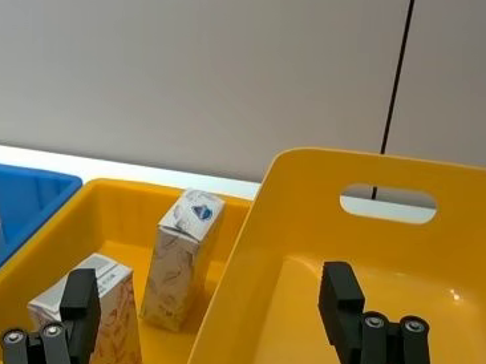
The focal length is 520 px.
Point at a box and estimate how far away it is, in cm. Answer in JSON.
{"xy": [189, 223], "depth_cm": 37.9}
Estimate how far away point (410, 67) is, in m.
0.477
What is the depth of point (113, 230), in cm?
51.6
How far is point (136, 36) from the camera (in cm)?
55.5
